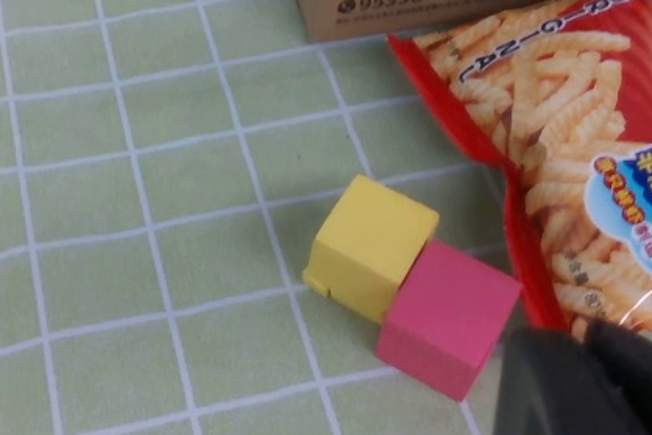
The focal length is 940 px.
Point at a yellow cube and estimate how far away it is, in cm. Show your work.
Location: (368, 245)
Endpoints: (337, 300), (398, 193)
Span in pixels = √((398 - 337)² + (300 - 193)²) = 123 px
Actual span ≈ 4.8 cm
Distance = focal length · actual span / span in pixels = 940 · 4.8 / 123 = 36.7 cm
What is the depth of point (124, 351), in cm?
35.6
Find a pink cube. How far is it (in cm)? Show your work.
Location: (448, 315)
Endpoints: (417, 378), (475, 261)
Span in pixels = √((475 - 417)² + (378 - 261)²) = 131 px
Actual span ≈ 4.8 cm
Distance = focal length · actual span / span in pixels = 940 · 4.8 / 131 = 34.4 cm
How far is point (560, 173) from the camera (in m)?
0.34
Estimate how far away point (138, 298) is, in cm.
36.9
